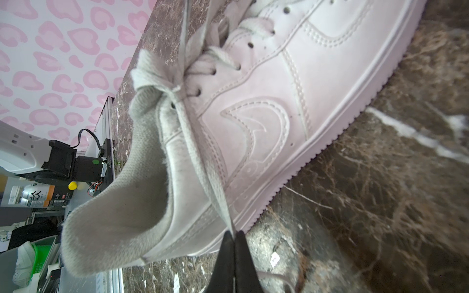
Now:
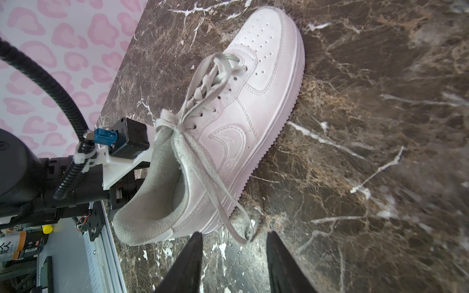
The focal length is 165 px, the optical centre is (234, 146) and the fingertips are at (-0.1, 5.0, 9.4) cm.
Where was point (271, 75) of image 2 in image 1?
[362, 6]
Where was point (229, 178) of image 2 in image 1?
[248, 191]
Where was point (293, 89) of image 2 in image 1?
[398, 44]
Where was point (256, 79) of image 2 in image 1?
[329, 14]
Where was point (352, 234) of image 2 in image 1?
out of view
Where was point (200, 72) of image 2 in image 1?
out of view
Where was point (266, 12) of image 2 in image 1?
out of view
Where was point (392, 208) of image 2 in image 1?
out of view
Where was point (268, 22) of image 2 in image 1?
out of view
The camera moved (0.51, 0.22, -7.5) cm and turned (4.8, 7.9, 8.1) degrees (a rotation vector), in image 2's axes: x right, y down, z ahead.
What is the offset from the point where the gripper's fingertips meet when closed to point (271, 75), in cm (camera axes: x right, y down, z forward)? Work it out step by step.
Same point in image 1: (362, 6)
Lens distortion: small
Corrected for the turn = (362, 6) rotated by (-4.8, -7.9, -8.1) degrees = (306, 25)
Disparity in y = 25 - 75 = -50 px
Pixels from centre = 25 - 146 = -121 px
Depth = (focal length * move down - pixels from centre * move ahead) / disparity = (165 * 0.22 - (-121) * (-7.5)) / (-50) = (36.3 - 907.5) / (-50) = -871.2 / (-50) = 17.4 cm
Right of the camera ~ 3.9 cm
Down from the camera ~ -7.1 cm
From the fingertips = (right, down, depth) - fingertips = (3.9, -7.1, 17.4) - (-0.1, 5.0, 9.4) = (4.0, -12.1, 8.0) cm
Would the fingertips close on that exact spot? no
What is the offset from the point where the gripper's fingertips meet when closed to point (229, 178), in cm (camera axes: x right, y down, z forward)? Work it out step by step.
Same point in image 1: (248, 191)
Lens distortion: small
Corrected for the turn = (248, 191) rotated by (-4.8, -7.9, -8.1) degrees = (233, 205)
Disparity in y = 205 - 178 = 27 px
Pixels from centre = 205 - 146 = 59 px
Depth = (focal length * move down - pixels from centre * move ahead) / disparity = (165 * 0.22 - 59 * (-7.5)) / 27 = (36.3 - (-442.5)) / 27 = 478.8 / 27 = 17.7 cm
Right of the camera ~ -0.5 cm
Down from the camera ~ 3.2 cm
From the fingertips = (right, down, depth) - fingertips = (-0.5, 3.2, 17.7) - (-0.1, 5.0, 9.4) = (-0.4, -1.8, 8.3) cm
Would the fingertips close on that exact spot? no
